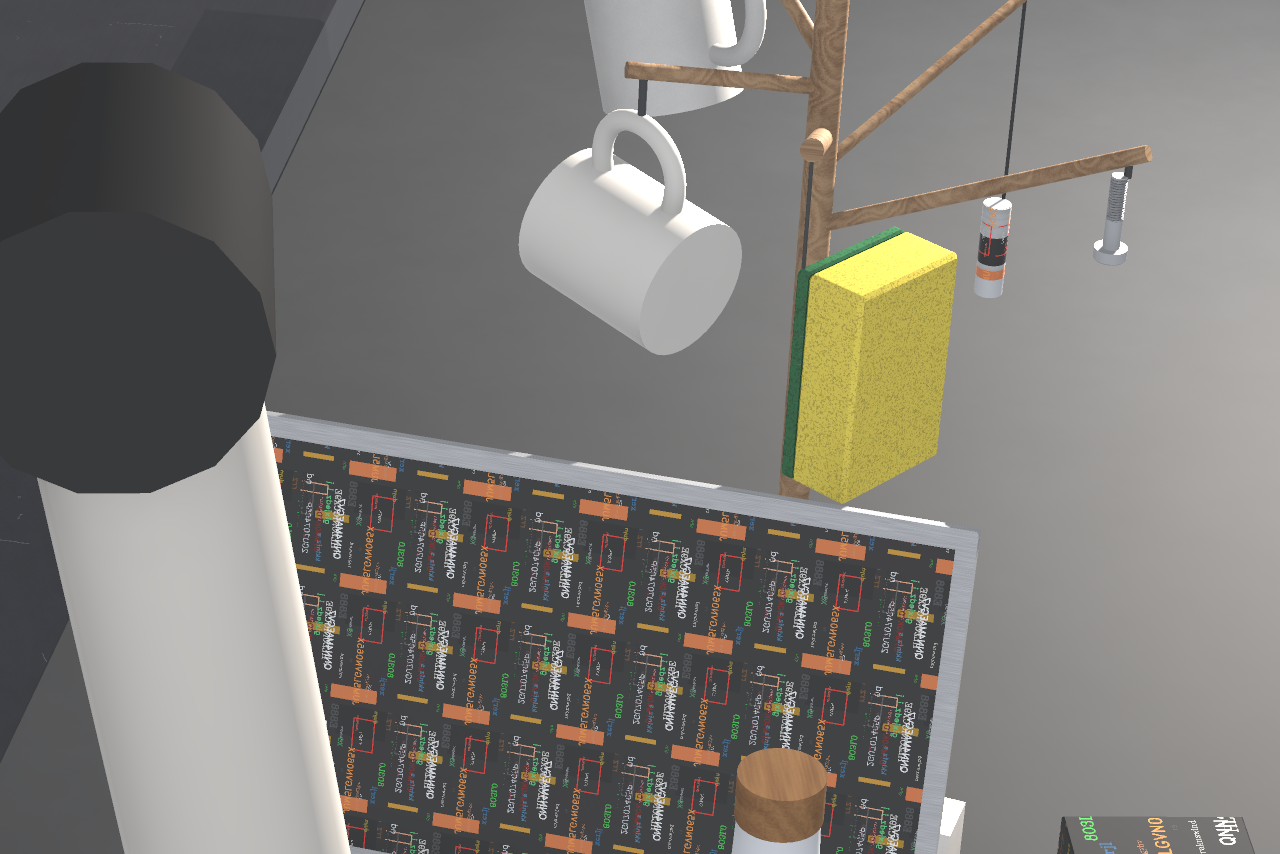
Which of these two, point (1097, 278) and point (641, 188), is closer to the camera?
point (641, 188)

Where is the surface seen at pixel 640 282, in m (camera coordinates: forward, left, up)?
(1.566, 0.000, 0.065)

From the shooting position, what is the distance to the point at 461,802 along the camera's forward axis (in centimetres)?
155.6

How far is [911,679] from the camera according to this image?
4.903 ft

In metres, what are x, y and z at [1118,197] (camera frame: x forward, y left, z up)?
(1.544, -0.212, 0.102)

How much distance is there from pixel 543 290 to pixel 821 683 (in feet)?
2.078

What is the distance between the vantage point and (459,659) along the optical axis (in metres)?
1.539

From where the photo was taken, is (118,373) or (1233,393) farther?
(1233,393)

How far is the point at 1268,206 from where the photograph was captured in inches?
88.06

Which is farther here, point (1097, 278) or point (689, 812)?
point (1097, 278)

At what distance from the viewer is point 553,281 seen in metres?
1.610

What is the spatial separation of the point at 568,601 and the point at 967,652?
322 mm

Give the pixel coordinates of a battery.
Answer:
(992, 247)

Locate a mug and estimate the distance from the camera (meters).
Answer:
(631, 241), 1.573 meters

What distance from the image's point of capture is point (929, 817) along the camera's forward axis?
1.509 m

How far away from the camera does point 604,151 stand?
5.234ft

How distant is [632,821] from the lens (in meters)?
1.540

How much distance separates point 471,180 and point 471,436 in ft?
1.060

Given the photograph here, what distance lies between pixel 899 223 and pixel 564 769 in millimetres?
735
